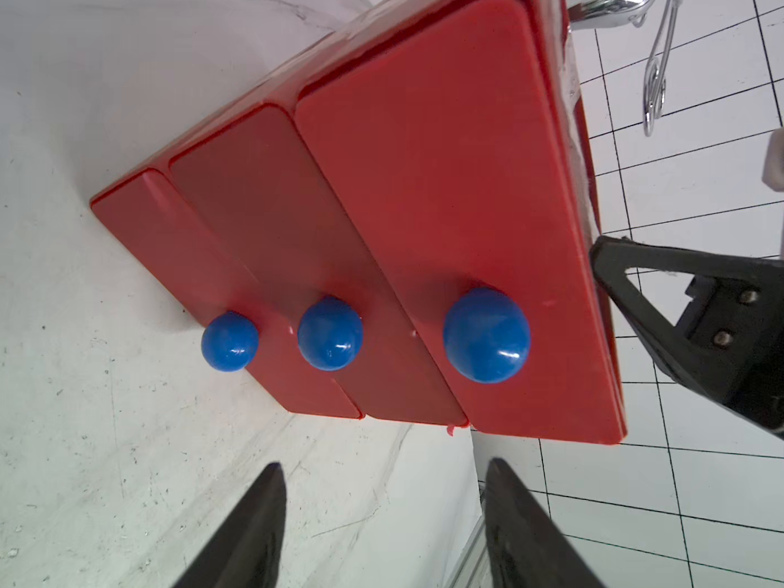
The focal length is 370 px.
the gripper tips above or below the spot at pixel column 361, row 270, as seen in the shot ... Below
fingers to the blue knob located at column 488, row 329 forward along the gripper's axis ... 40 millimeters
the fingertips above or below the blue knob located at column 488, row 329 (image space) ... Below
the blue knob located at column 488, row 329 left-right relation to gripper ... Right
